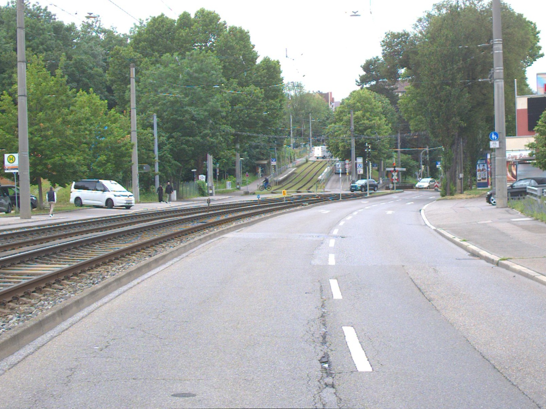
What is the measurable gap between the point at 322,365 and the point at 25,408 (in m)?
2.87

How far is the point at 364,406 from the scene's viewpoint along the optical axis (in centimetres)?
815

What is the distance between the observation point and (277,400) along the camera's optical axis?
8297 millimetres

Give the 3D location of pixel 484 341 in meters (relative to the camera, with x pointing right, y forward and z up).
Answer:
(2.04, 11.37, -1.32)

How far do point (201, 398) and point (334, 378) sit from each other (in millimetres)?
1411

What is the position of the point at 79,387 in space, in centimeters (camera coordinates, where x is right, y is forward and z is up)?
(-144, 870, -135)

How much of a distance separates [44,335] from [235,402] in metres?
3.33

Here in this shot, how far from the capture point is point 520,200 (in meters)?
51.8

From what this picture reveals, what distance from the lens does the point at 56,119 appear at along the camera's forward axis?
7464 centimetres

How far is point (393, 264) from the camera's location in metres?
21.5

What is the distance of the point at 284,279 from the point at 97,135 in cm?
5772

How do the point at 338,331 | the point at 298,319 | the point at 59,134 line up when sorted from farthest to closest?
the point at 59,134 → the point at 298,319 → the point at 338,331

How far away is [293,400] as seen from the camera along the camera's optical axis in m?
8.28

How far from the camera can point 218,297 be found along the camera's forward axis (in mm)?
15338

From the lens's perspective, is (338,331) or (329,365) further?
(338,331)

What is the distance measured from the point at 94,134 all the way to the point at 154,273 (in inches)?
2225

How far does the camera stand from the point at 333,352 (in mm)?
10690

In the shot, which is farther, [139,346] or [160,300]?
[160,300]

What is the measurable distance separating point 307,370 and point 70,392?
84.4 inches

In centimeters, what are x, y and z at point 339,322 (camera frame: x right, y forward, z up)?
(74, 1300, -131)

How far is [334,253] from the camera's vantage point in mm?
25005

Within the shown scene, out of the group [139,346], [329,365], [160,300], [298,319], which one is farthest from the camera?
[160,300]
